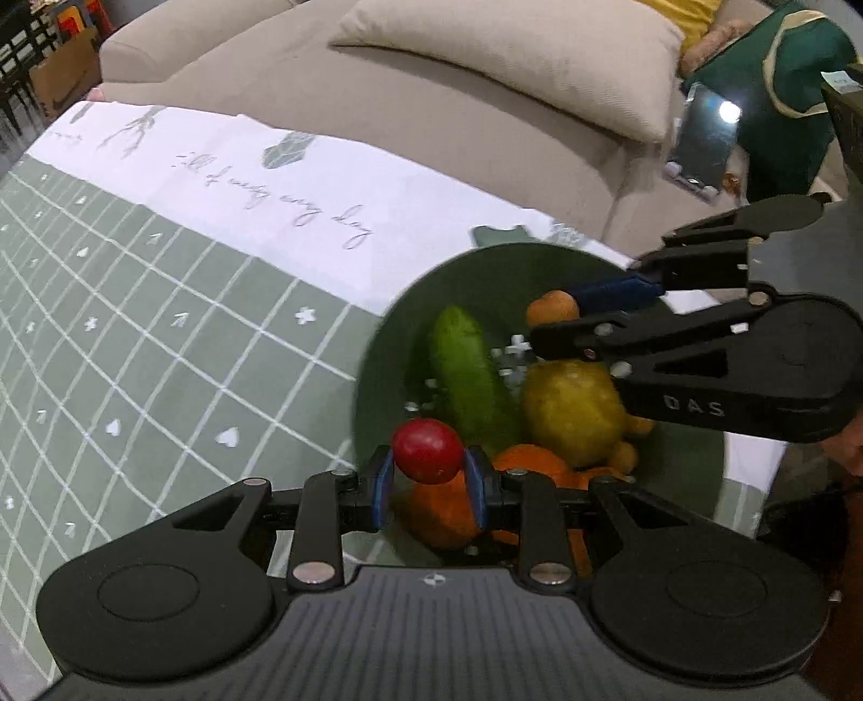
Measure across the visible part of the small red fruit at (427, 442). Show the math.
Real size: about 2.3 cm
Opposite edges: (427, 418), (427, 483)
Size in the image = 483 - 418 = 65 px
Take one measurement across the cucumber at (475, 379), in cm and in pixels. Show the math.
Real size: about 3.0 cm
Opposite edges: (443, 394), (497, 370)
Size in the image = sqrt((497 - 443)^2 + (394 - 370)^2) = 59 px
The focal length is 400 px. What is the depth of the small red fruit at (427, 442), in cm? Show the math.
Distance from the camera = focal length * real size / size in the image = 400 * 2.3 / 65 = 14.2 cm
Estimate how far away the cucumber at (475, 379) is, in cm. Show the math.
Distance from the camera = focal length * real size / size in the image = 400 * 3.0 / 59 = 20.3 cm
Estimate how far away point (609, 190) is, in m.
0.369
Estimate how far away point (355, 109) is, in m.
0.360
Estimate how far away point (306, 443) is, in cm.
23.4
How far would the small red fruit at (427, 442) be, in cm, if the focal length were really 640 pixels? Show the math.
Distance from the camera = focal length * real size / size in the image = 640 * 2.3 / 65 = 22.6 cm
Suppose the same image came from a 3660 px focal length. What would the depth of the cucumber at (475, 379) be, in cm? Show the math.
Distance from the camera = focal length * real size / size in the image = 3660 * 3.0 / 59 = 186.1 cm
